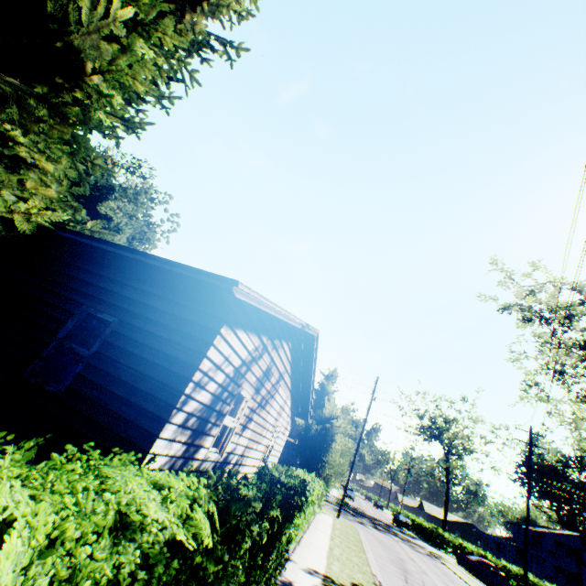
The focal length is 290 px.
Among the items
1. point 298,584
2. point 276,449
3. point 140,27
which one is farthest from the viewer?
point 276,449

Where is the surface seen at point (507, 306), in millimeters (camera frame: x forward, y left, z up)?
(19875, -14565, -901)

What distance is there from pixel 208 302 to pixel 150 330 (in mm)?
1189

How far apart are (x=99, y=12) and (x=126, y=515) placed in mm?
8344

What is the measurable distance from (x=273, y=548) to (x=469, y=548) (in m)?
53.8

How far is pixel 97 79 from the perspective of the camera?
636cm

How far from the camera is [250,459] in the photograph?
9.23 metres

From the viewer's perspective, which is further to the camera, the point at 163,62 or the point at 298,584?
the point at 163,62

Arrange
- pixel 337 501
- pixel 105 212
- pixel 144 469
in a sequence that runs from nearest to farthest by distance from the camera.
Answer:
pixel 144 469, pixel 105 212, pixel 337 501

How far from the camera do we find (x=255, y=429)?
29.0ft

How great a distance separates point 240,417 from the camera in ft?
24.3

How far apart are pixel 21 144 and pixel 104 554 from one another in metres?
7.26

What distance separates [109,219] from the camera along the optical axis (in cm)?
2734

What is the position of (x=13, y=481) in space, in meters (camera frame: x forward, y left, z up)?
(1.62, 1.55, -1.04)

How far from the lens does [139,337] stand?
217 inches

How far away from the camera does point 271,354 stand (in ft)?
27.3

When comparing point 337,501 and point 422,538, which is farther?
point 422,538

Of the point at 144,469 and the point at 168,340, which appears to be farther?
the point at 168,340

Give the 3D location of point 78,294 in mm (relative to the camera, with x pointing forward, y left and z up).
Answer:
(6285, 4606, -29)

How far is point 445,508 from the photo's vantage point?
1834 inches

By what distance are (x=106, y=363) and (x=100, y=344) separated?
1.51ft

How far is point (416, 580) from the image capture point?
599 inches

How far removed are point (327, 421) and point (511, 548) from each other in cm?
6886
